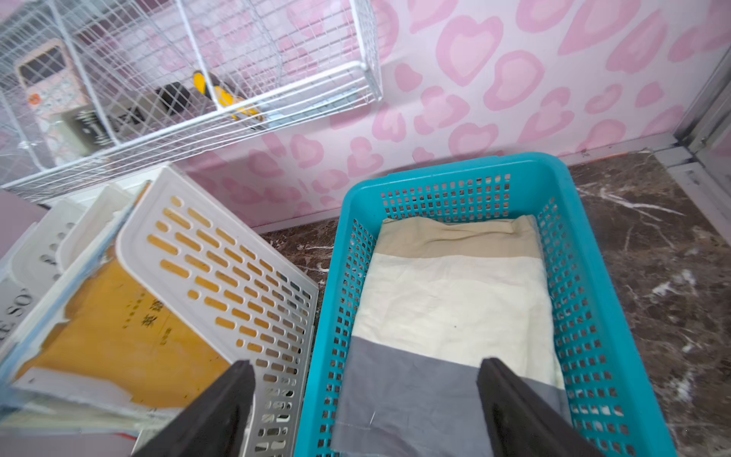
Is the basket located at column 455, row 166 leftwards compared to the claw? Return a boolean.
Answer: false
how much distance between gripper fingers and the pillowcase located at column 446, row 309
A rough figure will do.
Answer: 22 cm
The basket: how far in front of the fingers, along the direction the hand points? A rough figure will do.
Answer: 26 cm
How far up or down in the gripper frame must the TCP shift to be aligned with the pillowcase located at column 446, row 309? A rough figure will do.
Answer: down 12 cm
